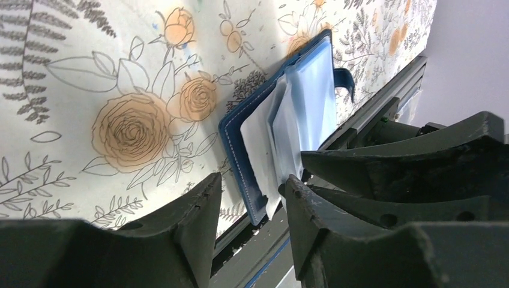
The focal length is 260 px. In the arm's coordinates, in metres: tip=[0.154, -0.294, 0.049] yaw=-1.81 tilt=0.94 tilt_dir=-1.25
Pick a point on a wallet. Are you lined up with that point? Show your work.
Wallet: pixel (289, 109)
Going straight down, the gripper lands at: (207, 158)
Offset right in the picture ≈ 0.070 m
Offset up in the picture ≈ 0.022 m
Picture right, in the arm's axes = (cos(yaw), sin(yaw)) = (cos(-1.81), sin(-1.81)) = (-0.237, -0.972)
Picture up, in the arm's axes = (-sin(yaw), cos(yaw)) = (0.972, -0.237)
Move = offset right × picture right + offset up × picture up = 0.070 × (-0.237, -0.972) + 0.022 × (0.972, -0.237) = (0.005, -0.073) m
New position = tip + move = (0.154, -0.294) + (0.005, -0.073) = (0.159, -0.367) m
Length of the move = √(0.005² + (-0.073)²) = 0.073 m
Lined up (within 0.02 m)? 0.073 ≥ 0.02, so no
